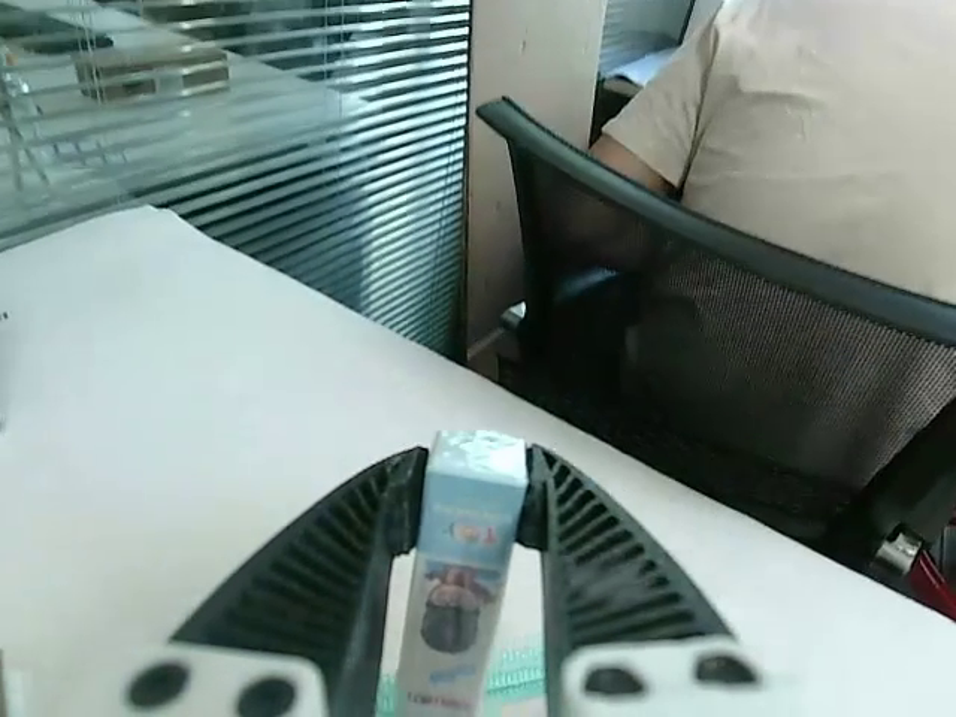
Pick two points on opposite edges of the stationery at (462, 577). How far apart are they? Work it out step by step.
True size ~ 1.9 cm
Edges: (414, 568), (505, 586)
Apparent size = sqrt((505 - 414)**2 + (586 - 568)**2) = 93 px
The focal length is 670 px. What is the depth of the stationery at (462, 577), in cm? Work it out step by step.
Distance from the camera = focal length * true size / apparent size = 670 * 1.9 / 93 = 13.7 cm
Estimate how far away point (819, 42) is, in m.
0.633
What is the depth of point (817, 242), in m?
0.627
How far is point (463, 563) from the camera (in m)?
0.132
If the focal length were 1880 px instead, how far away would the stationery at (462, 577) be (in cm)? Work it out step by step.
Distance from the camera = focal length * true size / apparent size = 1880 * 1.9 / 93 = 38.4 cm
